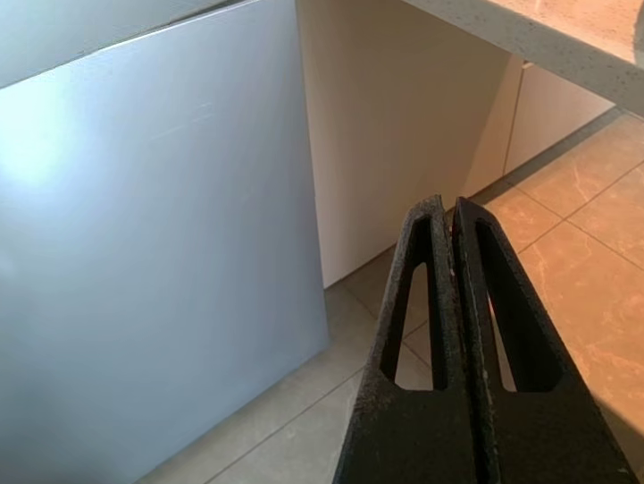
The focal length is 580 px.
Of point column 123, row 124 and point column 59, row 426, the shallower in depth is point column 123, row 124.
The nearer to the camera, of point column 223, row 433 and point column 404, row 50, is point column 404, row 50.
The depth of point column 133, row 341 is 34.3 inches.
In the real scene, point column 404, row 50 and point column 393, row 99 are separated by 3.6 inches, point to point.
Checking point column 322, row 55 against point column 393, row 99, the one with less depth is point column 322, row 55.
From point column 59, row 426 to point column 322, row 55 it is 26.1 inches.
